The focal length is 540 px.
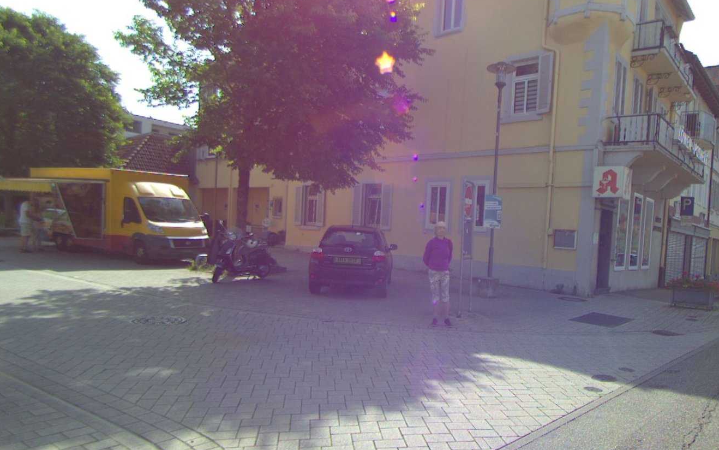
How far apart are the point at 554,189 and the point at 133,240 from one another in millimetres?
12405

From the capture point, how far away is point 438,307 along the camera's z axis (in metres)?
9.43

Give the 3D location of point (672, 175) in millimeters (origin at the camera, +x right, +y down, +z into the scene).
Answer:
(11684, -1820, 18892)

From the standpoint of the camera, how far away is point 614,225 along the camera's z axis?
15.7 m

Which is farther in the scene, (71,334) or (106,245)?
(106,245)

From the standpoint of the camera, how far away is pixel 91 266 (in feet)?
49.5

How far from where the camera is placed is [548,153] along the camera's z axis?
1518 cm

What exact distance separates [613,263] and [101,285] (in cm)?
1398

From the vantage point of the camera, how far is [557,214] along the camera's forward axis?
14.9 meters

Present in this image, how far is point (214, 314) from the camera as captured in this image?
29.8 feet

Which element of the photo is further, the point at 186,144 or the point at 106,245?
the point at 106,245

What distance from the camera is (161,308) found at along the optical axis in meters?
9.44

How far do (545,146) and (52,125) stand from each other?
71.4 ft

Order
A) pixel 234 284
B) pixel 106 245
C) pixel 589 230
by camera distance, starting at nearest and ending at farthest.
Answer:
pixel 234 284, pixel 589 230, pixel 106 245

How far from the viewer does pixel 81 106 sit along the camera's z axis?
2609cm

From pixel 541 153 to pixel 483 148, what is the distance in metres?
2.07

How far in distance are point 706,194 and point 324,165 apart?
2683cm

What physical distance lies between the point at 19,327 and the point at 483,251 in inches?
489

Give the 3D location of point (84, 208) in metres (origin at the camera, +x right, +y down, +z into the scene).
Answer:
(-8.19, -0.45, 17.45)

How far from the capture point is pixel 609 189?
13.6m

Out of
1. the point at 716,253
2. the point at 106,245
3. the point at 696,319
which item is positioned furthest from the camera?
the point at 716,253

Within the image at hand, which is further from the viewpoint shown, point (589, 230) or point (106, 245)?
point (106, 245)

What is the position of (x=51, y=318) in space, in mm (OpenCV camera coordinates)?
(-4369, 1308, 8292)
